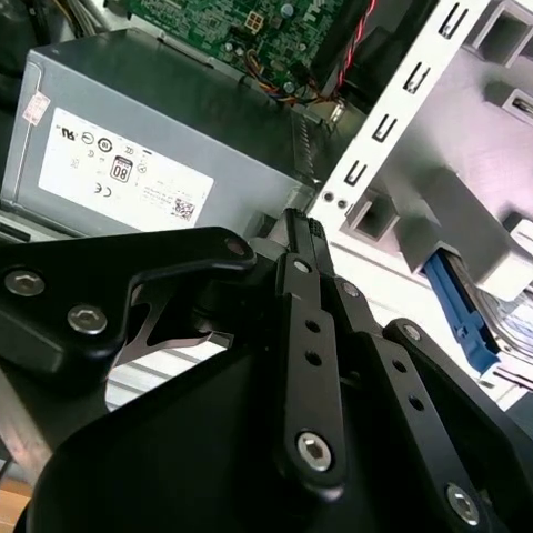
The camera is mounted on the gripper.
Prompt: In a coordinate system for this image where y increases upward, would the green circuit strip at x=224, y=28 get a lower y value than the white printed sticker at x=96, y=169?
Response: no

Prompt: If the white printed sticker at x=96, y=169 tows the green circuit strip at x=224, y=28 behind it, which way is the pair heading in the image, right or left?
Response: left

Prompt: If a robot sorting these two by position mixed up its rule and ordered them right-to-left instead of left-to-right, which comes first, the green circuit strip at x=224, y=28 or the white printed sticker at x=96, y=169?
Response: the green circuit strip

